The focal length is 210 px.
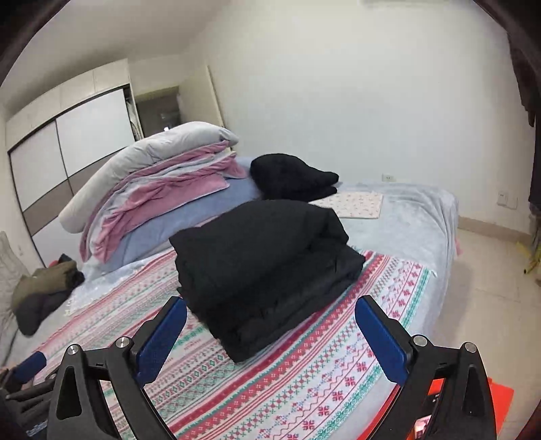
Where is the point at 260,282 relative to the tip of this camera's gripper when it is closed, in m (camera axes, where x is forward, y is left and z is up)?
(0.164, 0.015, -0.030)

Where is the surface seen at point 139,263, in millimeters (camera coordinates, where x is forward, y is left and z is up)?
(692, 510, -105)

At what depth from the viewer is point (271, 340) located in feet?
0.97

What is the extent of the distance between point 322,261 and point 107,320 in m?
0.62

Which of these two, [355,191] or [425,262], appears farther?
[355,191]

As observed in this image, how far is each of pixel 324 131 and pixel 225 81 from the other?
136.3 centimetres

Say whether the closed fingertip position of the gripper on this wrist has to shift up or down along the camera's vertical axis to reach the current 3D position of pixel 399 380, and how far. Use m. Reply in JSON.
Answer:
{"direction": "down", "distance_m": 0.021}

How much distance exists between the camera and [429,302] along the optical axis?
0.29 m

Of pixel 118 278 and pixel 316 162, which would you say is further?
pixel 316 162

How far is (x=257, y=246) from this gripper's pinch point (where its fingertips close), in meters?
0.18

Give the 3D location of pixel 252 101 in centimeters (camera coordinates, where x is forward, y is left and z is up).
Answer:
(171.7, 18.1, 130.4)

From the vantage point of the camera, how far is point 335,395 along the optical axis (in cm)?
19.5

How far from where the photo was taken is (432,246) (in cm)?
38.3

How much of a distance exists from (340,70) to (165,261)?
1.51 meters

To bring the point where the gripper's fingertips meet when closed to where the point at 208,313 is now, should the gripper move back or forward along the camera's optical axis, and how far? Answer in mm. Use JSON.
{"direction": "forward", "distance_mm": 142}

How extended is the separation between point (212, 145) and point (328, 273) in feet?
2.42

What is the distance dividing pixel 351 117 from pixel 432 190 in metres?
0.93

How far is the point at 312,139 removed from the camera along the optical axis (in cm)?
149.5

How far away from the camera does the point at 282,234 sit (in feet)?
1.03

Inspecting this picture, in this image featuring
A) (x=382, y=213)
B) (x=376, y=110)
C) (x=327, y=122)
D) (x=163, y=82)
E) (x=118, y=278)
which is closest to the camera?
(x=382, y=213)

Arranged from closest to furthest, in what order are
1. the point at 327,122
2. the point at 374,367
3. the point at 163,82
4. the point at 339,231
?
1. the point at 374,367
2. the point at 339,231
3. the point at 327,122
4. the point at 163,82

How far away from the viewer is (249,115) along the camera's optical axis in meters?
1.83

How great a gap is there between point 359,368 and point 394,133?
132.0cm

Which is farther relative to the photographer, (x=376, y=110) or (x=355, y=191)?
(x=376, y=110)

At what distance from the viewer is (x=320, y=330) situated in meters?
0.30

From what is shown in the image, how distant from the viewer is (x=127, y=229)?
0.69 metres

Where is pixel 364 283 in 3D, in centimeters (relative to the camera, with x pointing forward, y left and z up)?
(35.7, -17.6, -8.8)
